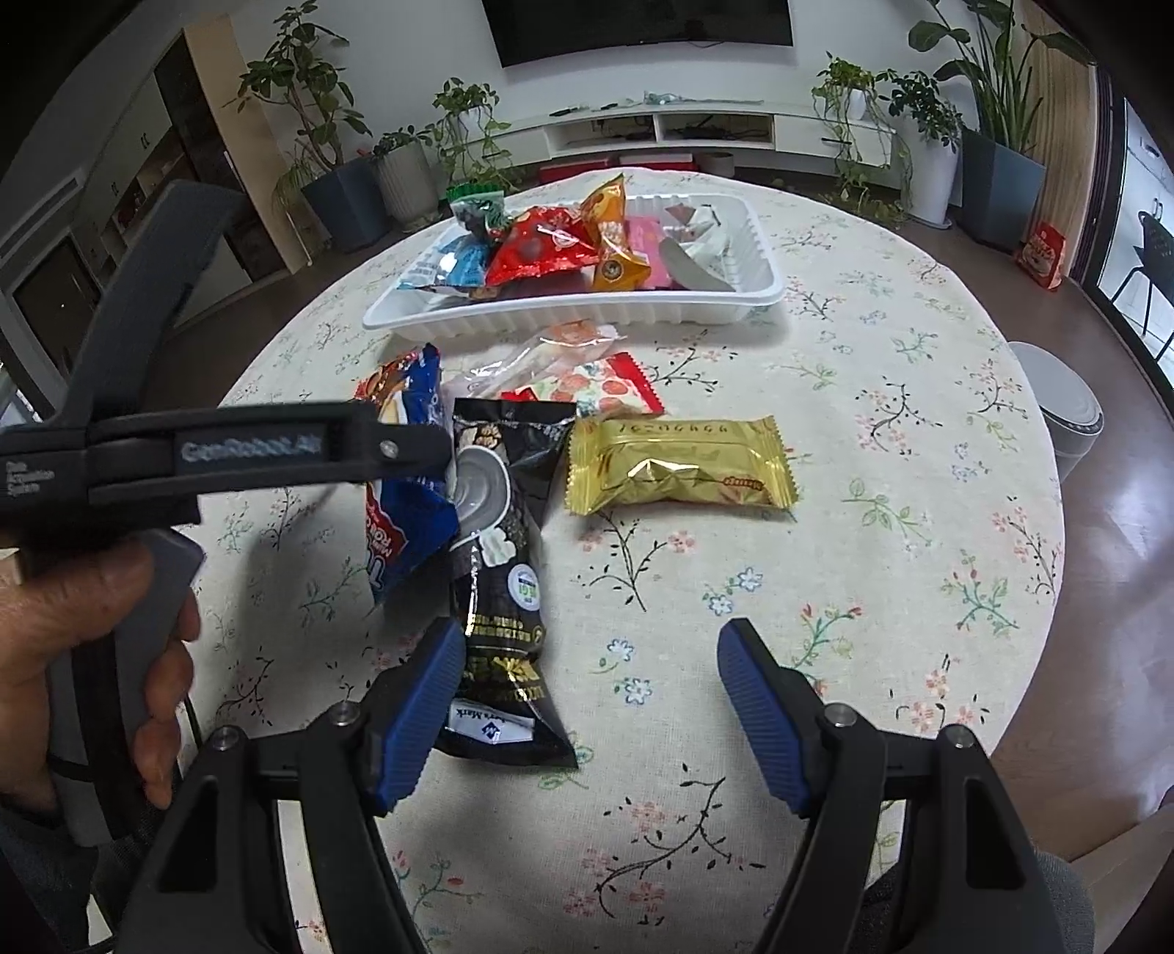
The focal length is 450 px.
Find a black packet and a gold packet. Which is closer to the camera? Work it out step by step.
Black packet: at (503, 717), depth ≈ 11.6 cm
Gold packet: at (621, 461), depth ≈ 16.6 cm
Compare the depths: 11.6 < 16.6
Closer: black packet
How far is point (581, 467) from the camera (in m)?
0.168
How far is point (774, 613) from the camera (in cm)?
14.5
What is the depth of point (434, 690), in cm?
9.1
